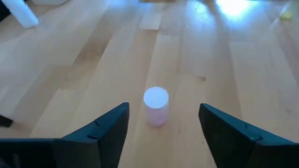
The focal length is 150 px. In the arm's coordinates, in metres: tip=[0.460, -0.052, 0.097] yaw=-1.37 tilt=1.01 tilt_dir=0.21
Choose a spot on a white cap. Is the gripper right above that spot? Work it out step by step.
White cap: pixel (155, 106)
Where the gripper would land: (160, 149)
Gap right in the image ≈ -0.006 m
Gap up in the image ≈ 0.026 m
Image right, in the arm's axes = (cos(yaw), sin(yaw)) = (cos(-1.37), sin(-1.37)) = (0.199, -0.980)
Image up, in the arm's axes = (-sin(yaw), cos(yaw)) = (0.980, 0.199)
Move = gap right × image right + gap up × image up = -0.006 × (0.199, -0.980) + 0.026 × (0.980, 0.199) = (0.024, 0.011) m
New position = tip + move = (0.460, -0.052) + (0.024, 0.011) = (0.484, -0.041) m
Distance to move = √(0.024² + 0.011²) = 0.026 m
Lined up (within 0.02 m)? 0.026 ≥ 0.02, so no
